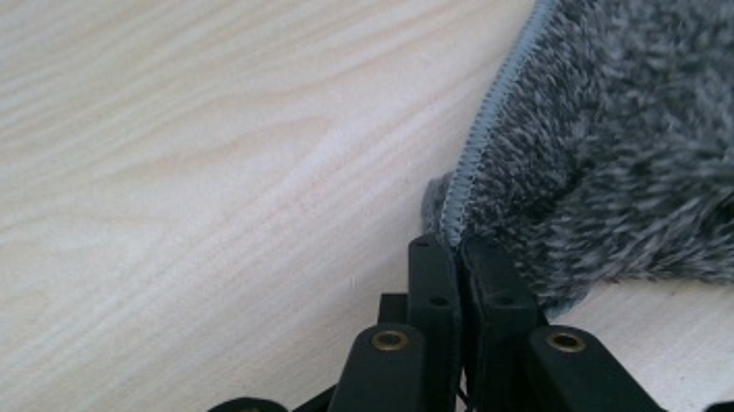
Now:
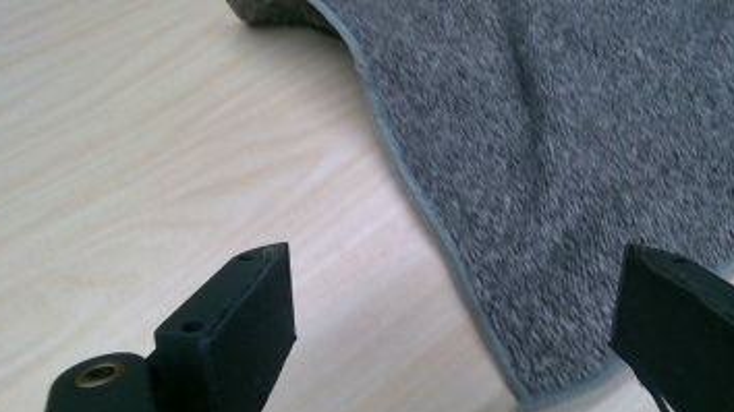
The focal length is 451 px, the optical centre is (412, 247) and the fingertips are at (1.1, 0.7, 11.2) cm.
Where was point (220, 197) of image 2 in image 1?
[177, 180]
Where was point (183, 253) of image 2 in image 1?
[118, 265]
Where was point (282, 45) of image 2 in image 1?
out of view
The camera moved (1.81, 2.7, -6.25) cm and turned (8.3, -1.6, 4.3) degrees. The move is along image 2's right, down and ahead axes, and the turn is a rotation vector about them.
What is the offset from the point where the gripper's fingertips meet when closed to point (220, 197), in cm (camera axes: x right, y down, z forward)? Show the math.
In image 1: (177, 180)
Lens distortion: small
With the camera's turn undone = (177, 180) rotated by (-8.3, 1.6, -4.3) degrees = (193, 263)
Shift in y = 263 - 197 = 66 px
Pixels from centre = 263 - 247 = 16 px
Depth = (focal length * move down - pixels from centre * move ahead) / shift = (451 * 2.7 - 16 * (-6.25)) / 66 = (1217.7 - (-100)) / 66 = 1317.7 / 66 = 20.0 cm
Right of the camera = (x - centre x) * depth / focal length = (220 - 412) * 20.0 / 451 = -8.5 cm
Down from the camera = (y - centre y) * depth / focal length = (197 - 247) * 20.0 / 451 = -2.2 cm
From the fingertips = (right, down, depth) - fingertips = (-8.5, -2.2, 20.0) - (1.1, 0.7, 11.2) = (-9.6, -2.9, 8.8) cm
Would the fingertips close on that exact spot? no
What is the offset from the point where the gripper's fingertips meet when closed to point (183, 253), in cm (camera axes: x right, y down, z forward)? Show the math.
In image 1: (118, 265)
Lens distortion: small
With the camera's turn undone = (118, 265) rotated by (-8.3, 1.6, -4.3) degrees = (135, 352)
Shift in y = 352 - 253 = 99 px
Pixels from centre = 352 - 247 = 105 px
Depth = (focal length * move down - pixels from centre * move ahead) / shift = (451 * 2.7 - 105 * (-6.25)) / 99 = (1217.7 - (-656.25)) / 99 = 1873.95 / 99 = 18.9 cm
Right of the camera = (x - centre x) * depth / focal length = (183 - 412) * 18.9 / 451 = -9.6 cm
Down from the camera = (y - centre y) * depth / focal length = (253 - 247) * 18.9 / 451 = 0.3 cm
From the fingertips = (right, down, depth) - fingertips = (-9.6, 0.3, 18.9) - (1.1, 0.7, 11.2) = (-10.7, -0.4, 7.7) cm
Would the fingertips close on that exact spot? no
